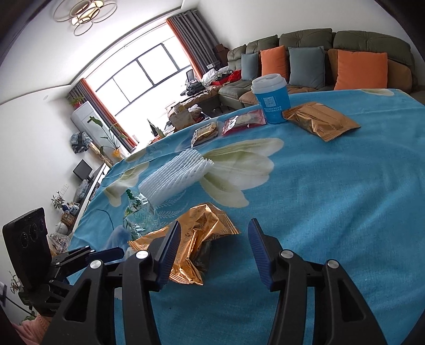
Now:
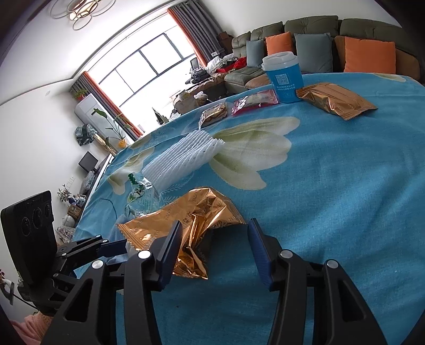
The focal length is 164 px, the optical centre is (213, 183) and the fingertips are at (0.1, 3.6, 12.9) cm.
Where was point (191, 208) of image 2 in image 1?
[192, 224]
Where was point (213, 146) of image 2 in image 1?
[203, 166]
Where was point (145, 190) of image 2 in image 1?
[141, 205]
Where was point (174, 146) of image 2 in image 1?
[168, 164]
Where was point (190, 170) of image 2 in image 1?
[182, 188]
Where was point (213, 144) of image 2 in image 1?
[203, 164]
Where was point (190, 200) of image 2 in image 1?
[191, 216]
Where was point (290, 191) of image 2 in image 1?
[269, 209]
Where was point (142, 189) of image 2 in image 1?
[138, 204]
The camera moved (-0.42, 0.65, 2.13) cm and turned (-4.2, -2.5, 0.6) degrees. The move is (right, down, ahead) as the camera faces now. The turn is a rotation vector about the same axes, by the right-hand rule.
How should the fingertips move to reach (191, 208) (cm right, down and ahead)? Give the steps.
Same point in image 1: (192, 224)
Lens distortion: small
With the camera's turn undone = (192, 224) rotated by (4.2, 2.5, -0.6) degrees = (200, 211)
Shift in x = 200 − 191 = 9 px, too small to triangulate
Depth ≈ 13.4 cm
Right of the camera = (x − centre x) × depth ÷ focal length = (191 − 213) × 13.4 ÷ 164 = -1.8 cm
Down from the camera = (y − centre y) × depth ÷ focal length = (208 − 183) × 13.4 ÷ 164 = 2.0 cm
Offset = (right, down, depth) − fingertips = (-1.8, 2.0, 13.4) − (0.1, 3.6, 12.9) = (-1.9, -1.6, 0.5) cm
Between the fingers? maybe
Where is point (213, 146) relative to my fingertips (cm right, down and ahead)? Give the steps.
Same point in image 1: (203, 166)
Lens distortion: small
With the camera's turn undone = (203, 166) rotated by (4.2, 2.5, -0.6) degrees = (210, 154)
Shift in y = 154 − 146 = 8 px, too small to triangulate
Depth ≈ 18.6 cm
Right of the camera = (x − centre x) × depth ÷ focal length = (213 − 213) × 18.6 ÷ 164 = 0.0 cm
Down from the camera = (y − centre y) × depth ÷ focal length = (146 − 183) × 18.6 ÷ 164 = -4.2 cm
Offset = (right, down, depth) − fingertips = (0.0, -4.2, 18.6) − (0.1, 3.6, 12.9) = (-0.1, -7.8, 5.7) cm
Between the fingers? no
